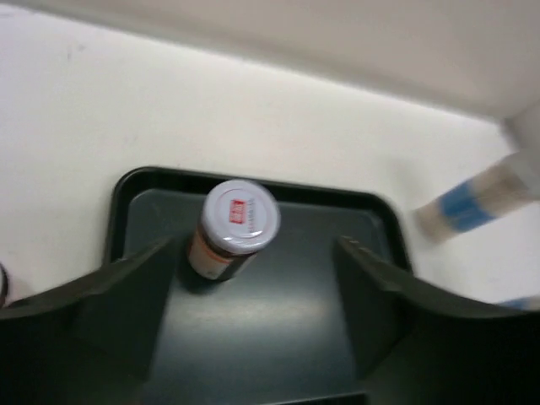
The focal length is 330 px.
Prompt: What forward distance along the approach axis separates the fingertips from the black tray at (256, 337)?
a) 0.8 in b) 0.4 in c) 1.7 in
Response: a)

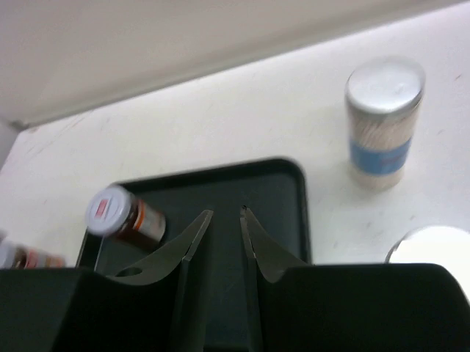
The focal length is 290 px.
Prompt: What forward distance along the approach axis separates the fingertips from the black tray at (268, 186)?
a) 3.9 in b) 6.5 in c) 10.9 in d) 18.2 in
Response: b)

